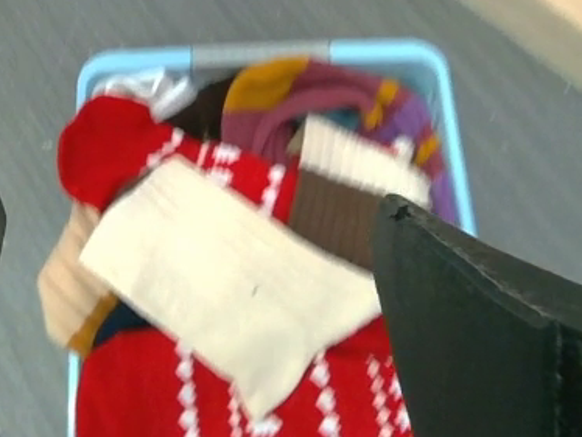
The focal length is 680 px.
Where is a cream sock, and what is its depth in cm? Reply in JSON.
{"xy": [227, 277], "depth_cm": 32.7}
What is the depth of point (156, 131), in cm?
39.1
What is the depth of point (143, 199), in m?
0.34
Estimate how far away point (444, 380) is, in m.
0.10
